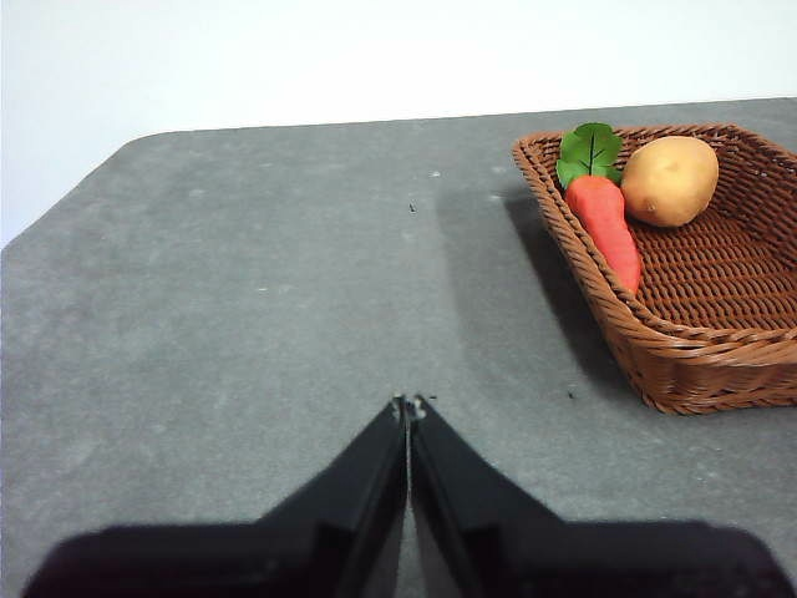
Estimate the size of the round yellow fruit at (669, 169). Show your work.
Actual span ≈ 6.9 cm
Edge pixels: (669, 136), (669, 226)
Span in pixels = 226 − 136 = 90 px
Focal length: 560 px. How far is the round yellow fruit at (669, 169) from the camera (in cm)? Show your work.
Depth = focal length × actual span / span in pixels = 560 × 6.9 / 90 = 42.9 cm
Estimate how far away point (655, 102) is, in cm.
74.6
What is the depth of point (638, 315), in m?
0.247
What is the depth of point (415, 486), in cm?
11.2
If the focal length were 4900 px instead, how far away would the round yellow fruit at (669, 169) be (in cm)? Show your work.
Depth = focal length × actual span / span in pixels = 4900 × 6.9 / 90 = 375.7 cm
